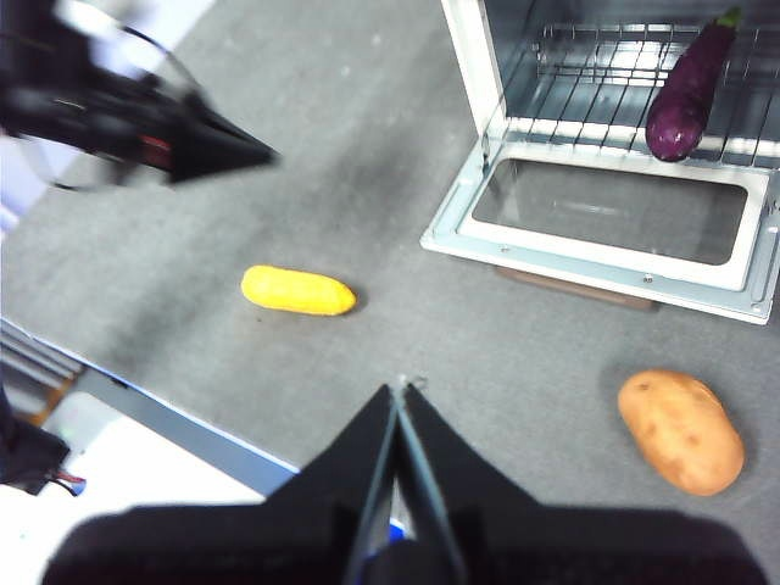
What's the actual width across the potato?
Options: 3 cm | 6 cm | 12 cm
Answer: 6 cm
I want to know how far the eggplant seen at (685,89) is from the potato seen at (681,429).
Options: 51 cm | 26 cm
Answer: 26 cm
Which object, the eggplant or the potato, has more distance to the camera?
Options: the eggplant | the potato
Answer: the eggplant
